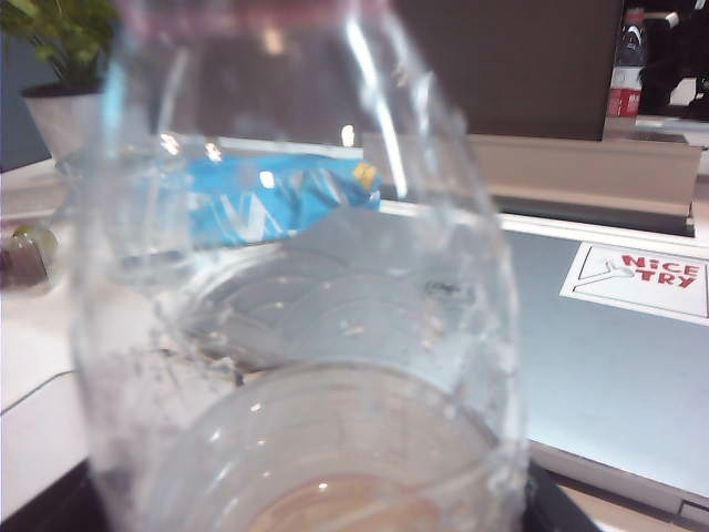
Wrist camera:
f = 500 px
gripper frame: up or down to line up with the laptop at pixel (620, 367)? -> Down
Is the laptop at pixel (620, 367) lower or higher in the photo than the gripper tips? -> Higher
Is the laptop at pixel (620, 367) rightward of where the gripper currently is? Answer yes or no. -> Yes
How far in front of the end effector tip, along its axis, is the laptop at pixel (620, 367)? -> 140 mm
